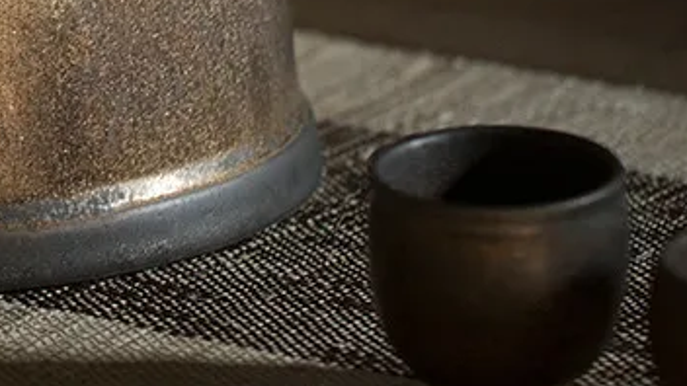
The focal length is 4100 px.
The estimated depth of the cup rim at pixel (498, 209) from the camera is 90 centimetres.
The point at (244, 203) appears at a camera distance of 105 centimetres.
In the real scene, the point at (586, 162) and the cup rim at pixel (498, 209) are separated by 5 centimetres, point to point.
